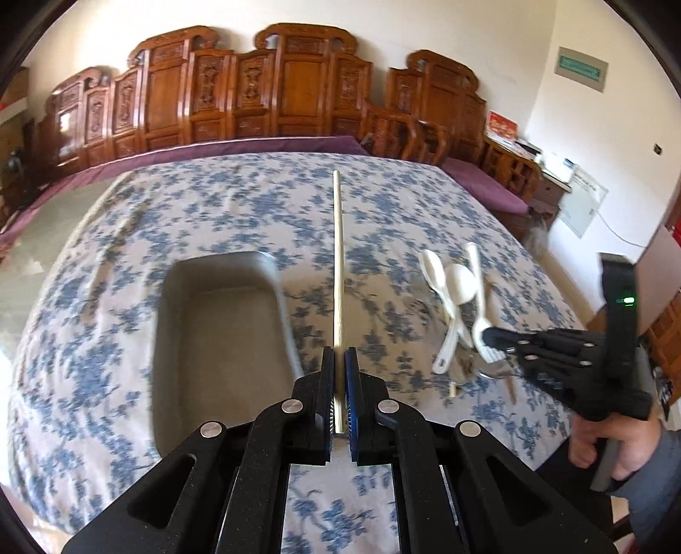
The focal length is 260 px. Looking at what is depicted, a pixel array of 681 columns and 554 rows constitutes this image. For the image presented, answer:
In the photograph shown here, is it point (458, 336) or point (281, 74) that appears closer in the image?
point (458, 336)

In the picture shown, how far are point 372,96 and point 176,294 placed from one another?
143.1 cm

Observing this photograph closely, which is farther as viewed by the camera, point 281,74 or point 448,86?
point 448,86

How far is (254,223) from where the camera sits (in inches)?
15.29

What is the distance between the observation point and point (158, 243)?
0.329 metres

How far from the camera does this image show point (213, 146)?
959 mm

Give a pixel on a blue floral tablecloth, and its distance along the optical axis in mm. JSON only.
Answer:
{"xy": [213, 213], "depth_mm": 395}

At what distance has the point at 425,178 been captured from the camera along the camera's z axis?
665 millimetres

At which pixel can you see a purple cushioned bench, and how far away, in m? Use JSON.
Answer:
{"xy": [485, 183], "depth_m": 1.059}

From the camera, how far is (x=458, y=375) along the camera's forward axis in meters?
0.261

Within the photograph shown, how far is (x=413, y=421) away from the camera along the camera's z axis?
0.235 feet

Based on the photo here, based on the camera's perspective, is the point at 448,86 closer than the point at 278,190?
No

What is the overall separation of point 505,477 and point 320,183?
55.8 cm

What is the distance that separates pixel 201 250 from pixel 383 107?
1339 millimetres

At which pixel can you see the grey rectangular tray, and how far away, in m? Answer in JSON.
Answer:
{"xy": [221, 337], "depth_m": 0.249}

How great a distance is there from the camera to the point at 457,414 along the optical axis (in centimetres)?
22.9

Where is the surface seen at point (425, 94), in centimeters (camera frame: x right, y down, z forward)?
(48.3, -110.4, 111.9)

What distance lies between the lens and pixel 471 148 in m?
1.349

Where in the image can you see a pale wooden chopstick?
[339,256]

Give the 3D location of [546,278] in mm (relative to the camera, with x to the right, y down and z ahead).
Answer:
(446, -24, 438)

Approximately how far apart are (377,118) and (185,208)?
0.996m
